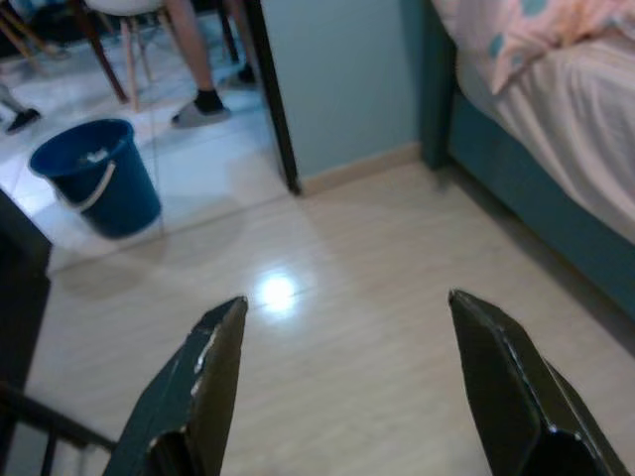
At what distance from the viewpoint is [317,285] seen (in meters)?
1.067

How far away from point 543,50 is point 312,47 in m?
0.516

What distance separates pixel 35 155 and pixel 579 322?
148.2 cm

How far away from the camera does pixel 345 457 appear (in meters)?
0.778

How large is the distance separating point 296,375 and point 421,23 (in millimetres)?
913

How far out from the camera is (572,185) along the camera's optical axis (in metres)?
0.740

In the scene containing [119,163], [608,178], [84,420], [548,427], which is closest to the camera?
[548,427]

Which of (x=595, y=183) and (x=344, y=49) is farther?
(x=344, y=49)

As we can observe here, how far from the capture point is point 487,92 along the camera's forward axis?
2.884 ft

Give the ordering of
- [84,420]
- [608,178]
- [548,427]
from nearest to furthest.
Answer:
[548,427]
[608,178]
[84,420]

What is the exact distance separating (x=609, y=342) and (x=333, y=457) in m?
0.611

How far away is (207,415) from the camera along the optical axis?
0.256 ft

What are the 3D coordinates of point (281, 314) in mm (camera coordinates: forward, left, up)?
(1021, 98, -191)

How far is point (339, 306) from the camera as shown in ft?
3.310

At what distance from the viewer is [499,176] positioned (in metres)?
1.003

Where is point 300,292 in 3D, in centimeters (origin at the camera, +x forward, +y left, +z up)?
(106.0, 5.3, -13.9)

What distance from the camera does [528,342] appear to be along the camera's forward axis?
8.5 centimetres

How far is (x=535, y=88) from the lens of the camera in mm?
770

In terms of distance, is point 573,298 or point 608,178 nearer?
point 608,178

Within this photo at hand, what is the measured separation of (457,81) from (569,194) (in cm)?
41.8

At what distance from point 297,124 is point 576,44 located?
67.4 cm

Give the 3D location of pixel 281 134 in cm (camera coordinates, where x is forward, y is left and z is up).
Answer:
(116.0, 11.1, 29.8)

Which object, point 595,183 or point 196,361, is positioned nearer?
point 196,361
